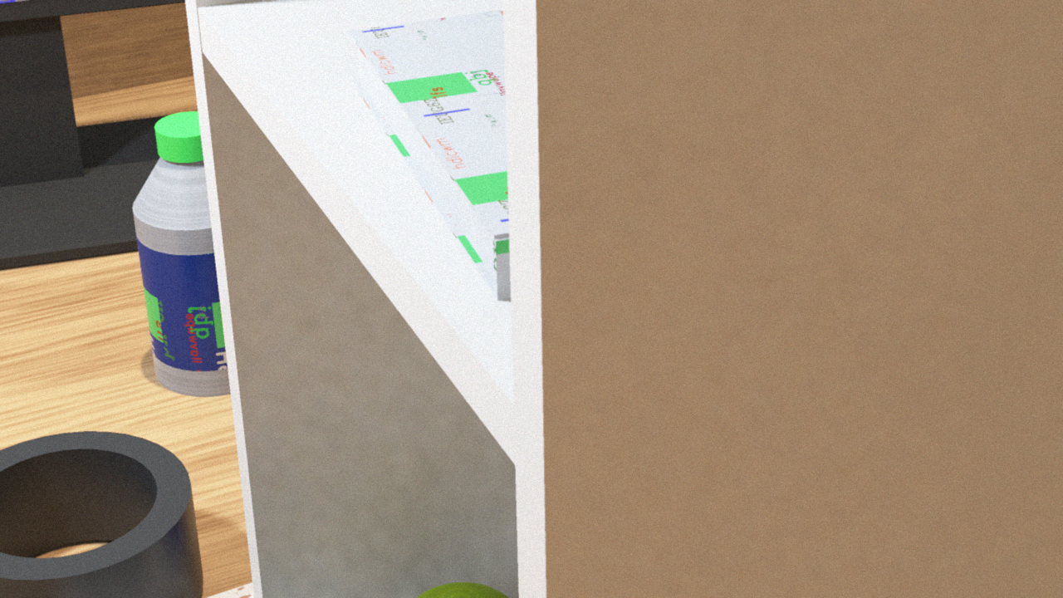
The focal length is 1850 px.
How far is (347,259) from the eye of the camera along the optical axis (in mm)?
639

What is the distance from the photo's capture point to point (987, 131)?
37.0 centimetres

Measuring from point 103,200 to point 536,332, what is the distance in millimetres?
780

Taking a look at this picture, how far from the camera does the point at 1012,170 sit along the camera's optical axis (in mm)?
377

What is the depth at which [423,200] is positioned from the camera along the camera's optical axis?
45.5cm

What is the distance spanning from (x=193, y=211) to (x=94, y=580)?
0.22 meters

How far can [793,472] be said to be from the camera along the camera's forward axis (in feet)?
1.28

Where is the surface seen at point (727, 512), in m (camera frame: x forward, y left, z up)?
(0.388, -0.041, -0.045)

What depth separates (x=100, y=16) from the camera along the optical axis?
3.99m

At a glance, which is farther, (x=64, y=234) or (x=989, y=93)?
(x=64, y=234)

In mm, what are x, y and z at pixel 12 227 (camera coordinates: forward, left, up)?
(1058, 298, 41)

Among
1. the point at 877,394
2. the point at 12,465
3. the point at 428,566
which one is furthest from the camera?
the point at 12,465

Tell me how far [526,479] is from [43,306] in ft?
2.22

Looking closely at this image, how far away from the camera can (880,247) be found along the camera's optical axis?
372 millimetres

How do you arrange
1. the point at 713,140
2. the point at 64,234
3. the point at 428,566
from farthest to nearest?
the point at 64,234
the point at 428,566
the point at 713,140

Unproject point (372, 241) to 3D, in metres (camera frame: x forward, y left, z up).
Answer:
(0.446, 0.038, 0.014)

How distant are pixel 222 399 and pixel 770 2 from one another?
2.025ft

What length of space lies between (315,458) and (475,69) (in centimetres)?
22.9

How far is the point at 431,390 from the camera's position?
2.227 ft

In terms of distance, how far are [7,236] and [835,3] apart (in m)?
0.79

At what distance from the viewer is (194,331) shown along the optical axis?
2.936ft

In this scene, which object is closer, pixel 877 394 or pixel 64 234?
pixel 877 394

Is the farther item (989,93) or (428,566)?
(428,566)
